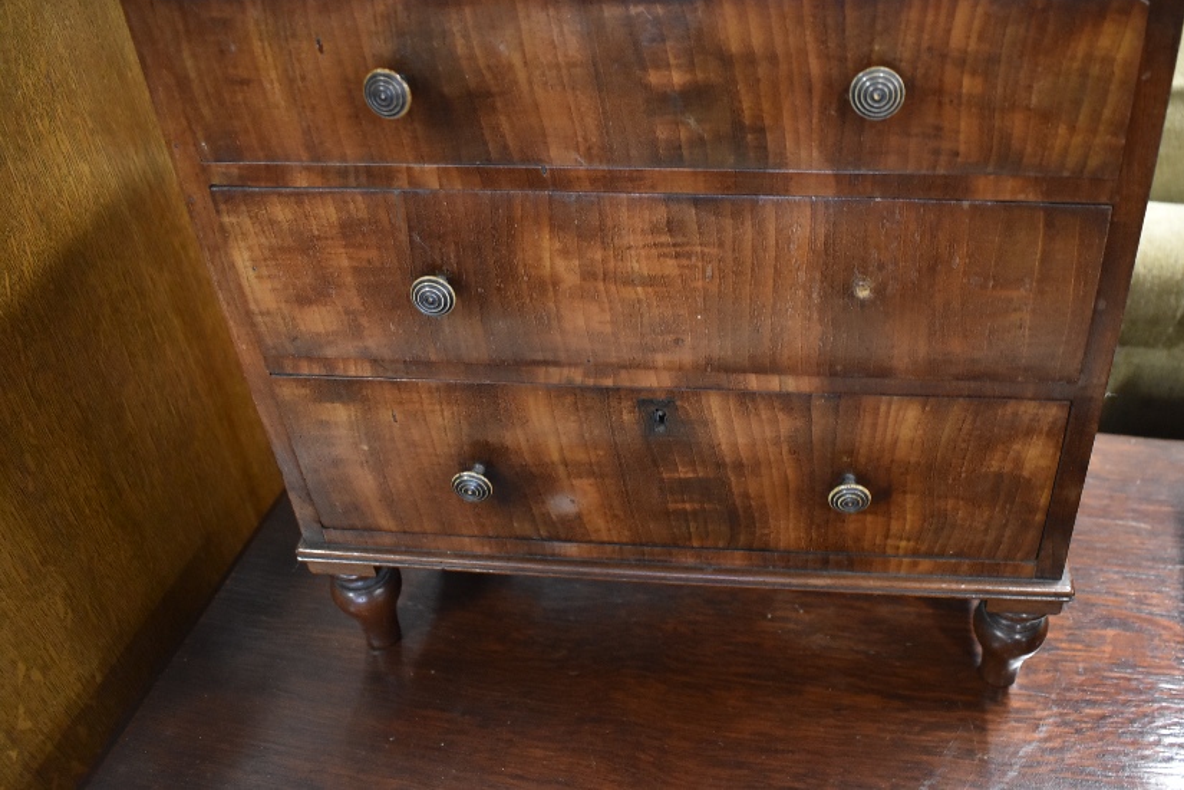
(1) What is the real-world size of the middle drawer seen at <673, 282> at its longest in cm? Round it. Say it as you would aloud.
Solution: Forty centimetres.
(2) Estimate the physical length of the bottom drawer seen at <676, 464> from the picture. (Unit: cm) Round it. Say it as you would aloud.
Solution: Thirty-nine centimetres.
(3) Length of the straight line joining the bottom drawer seen at <676, 464> and the drawer front seen at <663, 76> in cm? Round it. Say it as you would aloud.
Solution: Twenty-two centimetres.
